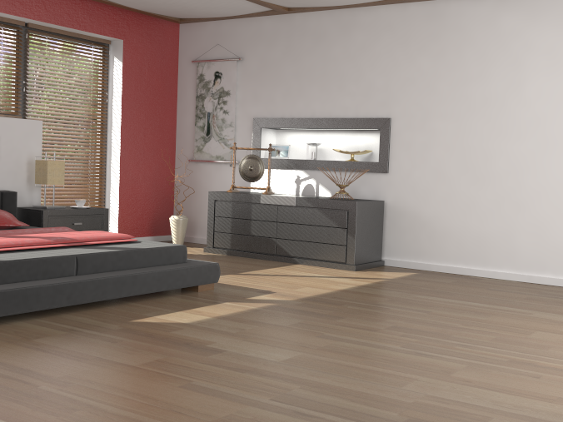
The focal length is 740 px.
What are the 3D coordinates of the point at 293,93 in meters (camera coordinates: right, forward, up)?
(0.12, 7.41, 1.18)

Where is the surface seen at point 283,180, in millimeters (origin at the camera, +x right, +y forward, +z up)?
(24, 7501, 312)

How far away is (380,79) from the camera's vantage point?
269 inches

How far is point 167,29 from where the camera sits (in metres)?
8.15

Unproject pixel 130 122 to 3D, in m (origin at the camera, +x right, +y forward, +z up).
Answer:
(-1.57, 7.81, 0.92)

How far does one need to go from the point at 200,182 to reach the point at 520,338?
488 cm

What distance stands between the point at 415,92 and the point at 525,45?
3.47 feet

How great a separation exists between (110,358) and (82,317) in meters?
0.90

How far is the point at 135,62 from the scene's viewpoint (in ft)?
25.6

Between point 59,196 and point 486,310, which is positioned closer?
point 486,310

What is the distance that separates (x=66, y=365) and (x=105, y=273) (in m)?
1.40

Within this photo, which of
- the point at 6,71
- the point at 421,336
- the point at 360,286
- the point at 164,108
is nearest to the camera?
the point at 421,336

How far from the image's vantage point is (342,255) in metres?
6.45

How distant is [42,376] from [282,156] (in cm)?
490

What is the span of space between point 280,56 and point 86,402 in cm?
536

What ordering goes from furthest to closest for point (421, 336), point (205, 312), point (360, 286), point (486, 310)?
point (360, 286), point (486, 310), point (205, 312), point (421, 336)

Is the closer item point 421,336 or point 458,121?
point 421,336

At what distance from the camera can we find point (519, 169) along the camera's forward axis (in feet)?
19.9

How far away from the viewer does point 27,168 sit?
676cm

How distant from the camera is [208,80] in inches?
317

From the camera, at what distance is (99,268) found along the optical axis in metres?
4.53

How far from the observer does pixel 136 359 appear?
10.7 ft
